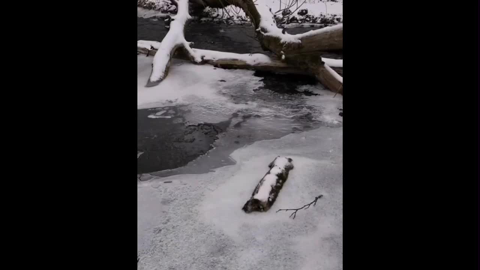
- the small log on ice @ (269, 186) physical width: 17 centimetres
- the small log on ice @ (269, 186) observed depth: 366 centimetres
